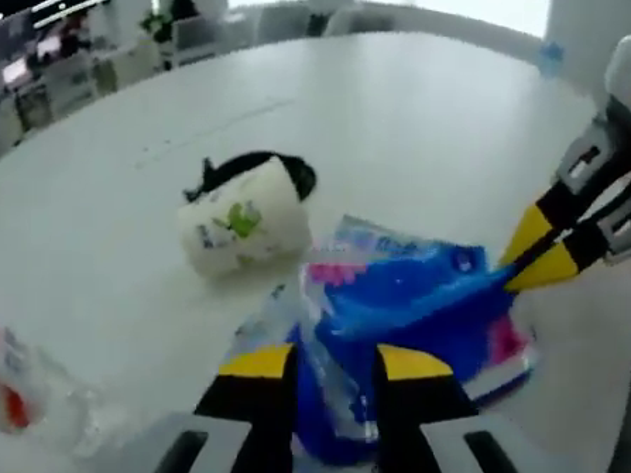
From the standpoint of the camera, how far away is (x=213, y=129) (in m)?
0.408

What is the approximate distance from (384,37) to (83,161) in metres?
1.362

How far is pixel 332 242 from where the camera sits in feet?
0.740

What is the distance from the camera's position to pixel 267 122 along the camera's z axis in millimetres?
416

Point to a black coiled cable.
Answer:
(250, 165)

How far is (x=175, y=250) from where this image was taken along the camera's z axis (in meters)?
0.238

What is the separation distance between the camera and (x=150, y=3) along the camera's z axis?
11.186 feet

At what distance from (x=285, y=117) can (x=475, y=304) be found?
1.239ft

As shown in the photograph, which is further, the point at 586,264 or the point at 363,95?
the point at 363,95

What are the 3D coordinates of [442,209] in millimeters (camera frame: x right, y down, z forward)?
(121, -25, 267)

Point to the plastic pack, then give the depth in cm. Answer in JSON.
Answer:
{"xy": [412, 315], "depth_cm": 13.3}

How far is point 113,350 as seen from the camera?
0.168 meters

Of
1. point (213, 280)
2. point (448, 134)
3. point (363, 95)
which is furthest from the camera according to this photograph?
point (363, 95)

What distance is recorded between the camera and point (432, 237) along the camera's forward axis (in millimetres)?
241

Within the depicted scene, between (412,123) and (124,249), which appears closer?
(124,249)

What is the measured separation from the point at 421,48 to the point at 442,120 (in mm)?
837

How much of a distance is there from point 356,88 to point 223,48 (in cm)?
244.3

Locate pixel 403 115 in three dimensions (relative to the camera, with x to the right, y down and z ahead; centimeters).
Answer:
(13.8, -19.2, 43.3)

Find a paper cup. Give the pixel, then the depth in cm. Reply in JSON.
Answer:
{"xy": [239, 225], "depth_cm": 18.5}

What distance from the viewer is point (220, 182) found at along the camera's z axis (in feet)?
0.965
